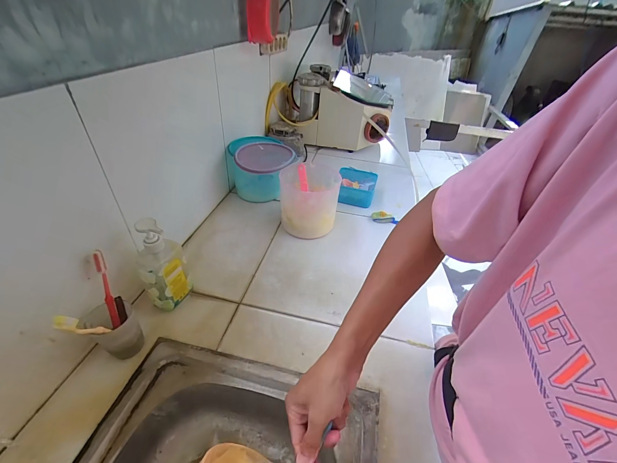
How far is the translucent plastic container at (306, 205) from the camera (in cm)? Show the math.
Edges: (310, 163), (310, 239)
Actual size ~ 21.2 cm
Size in the image = 239 - 163 = 76 px
Focal length ~ 280 px
Depth = focal length * actual size / size in the image = 280 * 21.2 / 76 = 78.1 cm
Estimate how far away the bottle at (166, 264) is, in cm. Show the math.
Edges: (148, 217), (173, 309)
Actual size ~ 18.2 cm
Size in the image = sqrt((173 - 148)**2 + (309 - 217)**2) = 95 px
Depth = focal length * actual size / size in the image = 280 * 18.2 / 95 = 53.6 cm
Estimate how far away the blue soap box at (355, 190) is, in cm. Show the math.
Edges: (339, 172), (377, 181)
Actual size ~ 13.1 cm
Size in the image = sqrt((377 - 339)**2 + (181 - 172)**2) = 39 px
Depth = focal length * actual size / size in the image = 280 * 13.1 / 39 = 94.1 cm
